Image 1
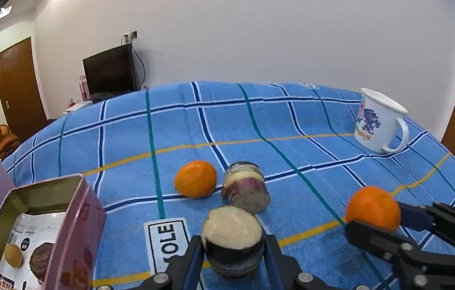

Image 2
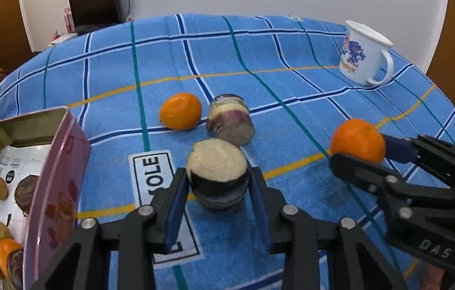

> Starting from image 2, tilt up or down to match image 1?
up
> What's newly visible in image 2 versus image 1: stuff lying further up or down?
down
